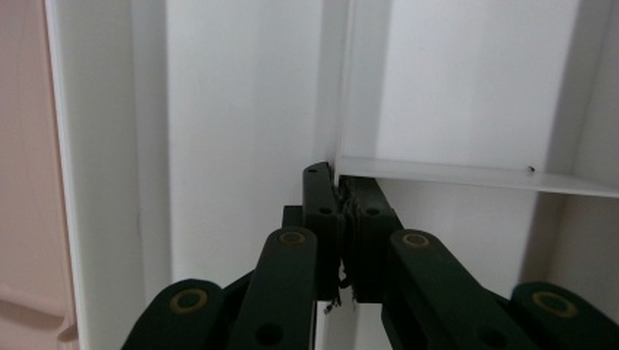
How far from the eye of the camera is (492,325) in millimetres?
51

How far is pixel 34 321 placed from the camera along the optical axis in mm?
146

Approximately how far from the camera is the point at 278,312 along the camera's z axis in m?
0.053

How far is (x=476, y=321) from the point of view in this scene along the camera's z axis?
52 millimetres

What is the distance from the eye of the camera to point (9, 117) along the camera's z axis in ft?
0.449
